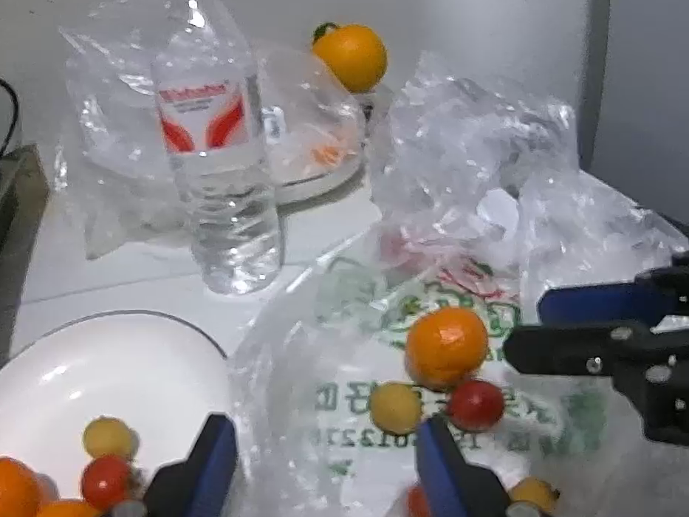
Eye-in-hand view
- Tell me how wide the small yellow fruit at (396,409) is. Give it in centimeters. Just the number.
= 2.6
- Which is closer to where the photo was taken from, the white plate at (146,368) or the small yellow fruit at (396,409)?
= small yellow fruit
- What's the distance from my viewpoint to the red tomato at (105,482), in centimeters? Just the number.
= 17.5
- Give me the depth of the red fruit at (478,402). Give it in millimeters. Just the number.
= 208
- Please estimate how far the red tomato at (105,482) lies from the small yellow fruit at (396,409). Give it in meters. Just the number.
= 0.141
